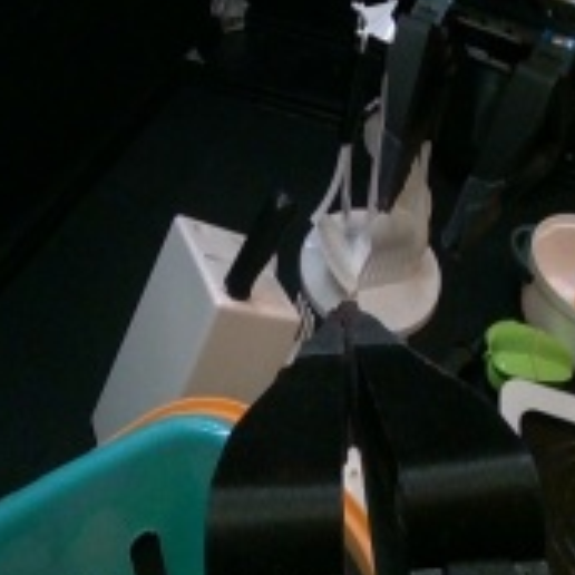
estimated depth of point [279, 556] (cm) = 7
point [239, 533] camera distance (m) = 0.07
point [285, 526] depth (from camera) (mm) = 73
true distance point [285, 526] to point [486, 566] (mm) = 28
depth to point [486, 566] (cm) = 7
